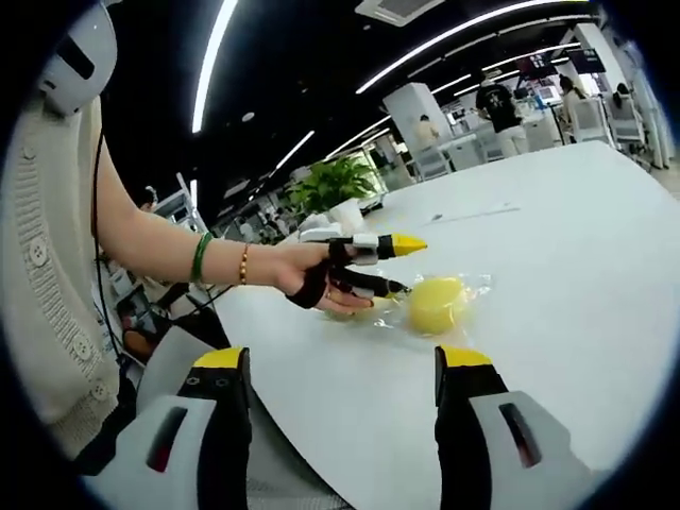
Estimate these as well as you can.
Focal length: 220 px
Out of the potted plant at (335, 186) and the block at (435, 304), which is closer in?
the block
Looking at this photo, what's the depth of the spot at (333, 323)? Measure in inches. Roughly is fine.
approximately 16 inches
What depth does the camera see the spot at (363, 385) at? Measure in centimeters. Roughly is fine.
approximately 24 centimeters
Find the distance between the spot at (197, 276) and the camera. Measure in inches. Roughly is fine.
approximately 10 inches
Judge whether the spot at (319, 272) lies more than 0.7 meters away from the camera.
no
